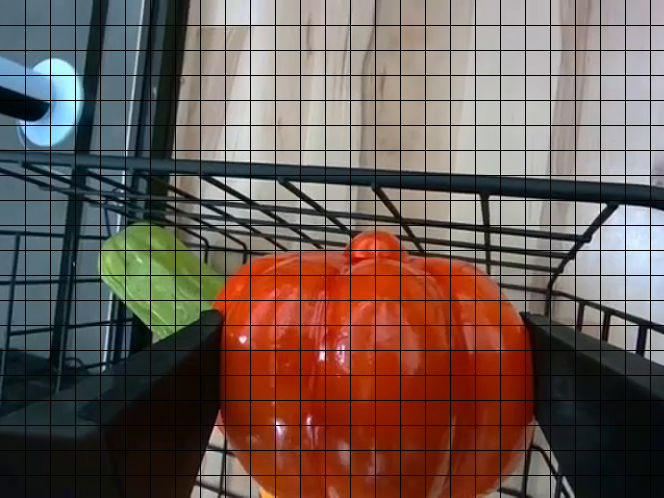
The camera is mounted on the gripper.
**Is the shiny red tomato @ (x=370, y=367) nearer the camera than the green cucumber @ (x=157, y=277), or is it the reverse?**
The nearer one is the shiny red tomato.

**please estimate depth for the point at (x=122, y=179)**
Close to 0.301 m.

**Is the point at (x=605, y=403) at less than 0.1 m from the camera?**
Yes

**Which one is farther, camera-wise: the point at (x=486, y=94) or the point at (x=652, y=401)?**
I think the point at (x=486, y=94).

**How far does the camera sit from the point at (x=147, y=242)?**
Around 0.240 m.

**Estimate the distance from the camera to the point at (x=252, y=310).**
About 0.090 m from the camera.

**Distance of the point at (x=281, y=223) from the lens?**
Around 0.213 m.

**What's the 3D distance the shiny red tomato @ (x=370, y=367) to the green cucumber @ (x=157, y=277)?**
Roughly 0.184 m in a straight line.

